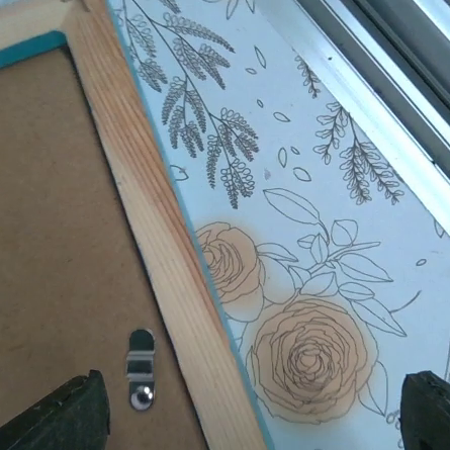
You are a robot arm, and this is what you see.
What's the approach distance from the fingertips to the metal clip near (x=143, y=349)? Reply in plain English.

Along where the gripper points, the separation between its tips and the metal clip near (x=143, y=349) is 1.4 inches.

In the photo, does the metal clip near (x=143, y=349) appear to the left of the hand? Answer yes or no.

Yes

